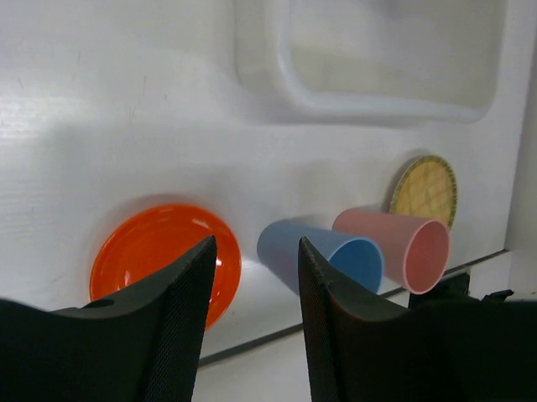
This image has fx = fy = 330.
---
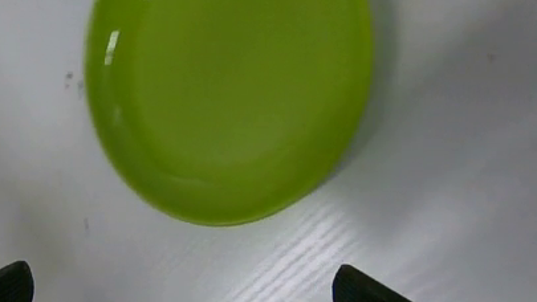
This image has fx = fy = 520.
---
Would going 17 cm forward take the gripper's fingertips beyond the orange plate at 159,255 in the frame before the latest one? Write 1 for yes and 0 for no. 1
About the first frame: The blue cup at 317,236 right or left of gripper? right
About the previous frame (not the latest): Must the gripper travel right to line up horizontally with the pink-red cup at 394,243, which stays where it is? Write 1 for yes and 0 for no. 1
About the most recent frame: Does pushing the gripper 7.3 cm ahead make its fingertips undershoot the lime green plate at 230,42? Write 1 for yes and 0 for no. 1
